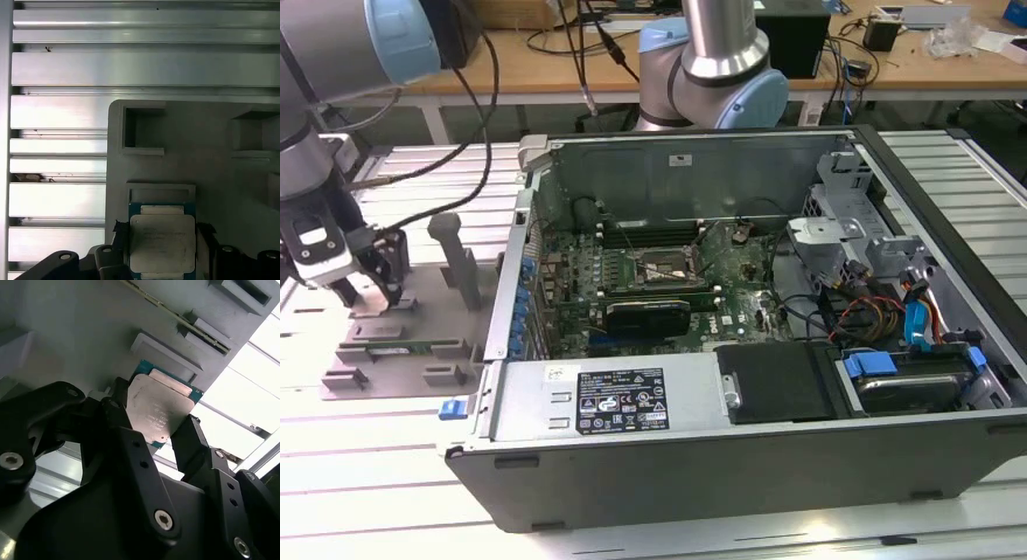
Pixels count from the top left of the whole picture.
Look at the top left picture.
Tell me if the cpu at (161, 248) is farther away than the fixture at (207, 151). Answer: no
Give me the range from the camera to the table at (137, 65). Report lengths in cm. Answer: 21.1 cm
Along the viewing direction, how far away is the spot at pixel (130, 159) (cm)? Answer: 20.1 cm
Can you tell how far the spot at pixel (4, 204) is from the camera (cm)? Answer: 21.0 cm
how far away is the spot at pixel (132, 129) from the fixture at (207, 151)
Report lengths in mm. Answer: 68 mm
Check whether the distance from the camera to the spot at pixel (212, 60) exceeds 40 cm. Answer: no
